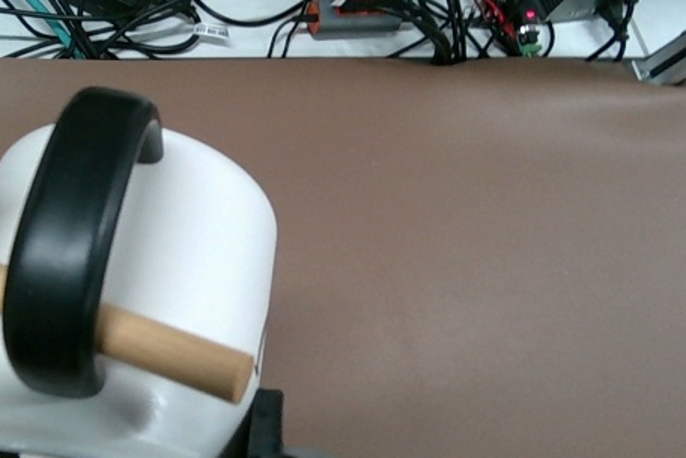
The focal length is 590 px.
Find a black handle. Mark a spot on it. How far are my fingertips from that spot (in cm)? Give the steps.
Where the fingertips would meet: pixel (240, 444), depth: about 16.4 cm
Black handle: pixel (107, 130), depth: about 10.2 cm
Forward = object depth - fingertip depth = 10.2 - 16.4 = -6.2 cm
Right of the fingertips: about -1.9 cm
Down from the fingertips: about -7.9 cm
Total distance = sqrt(forward^2 + right^2 + down^2) = sqrt((-6.2)^2 + (-1.9)^2 + (-7.9)^2) = 10.2 cm
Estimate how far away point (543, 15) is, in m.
0.67
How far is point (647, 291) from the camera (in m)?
0.57
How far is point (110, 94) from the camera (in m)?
0.11
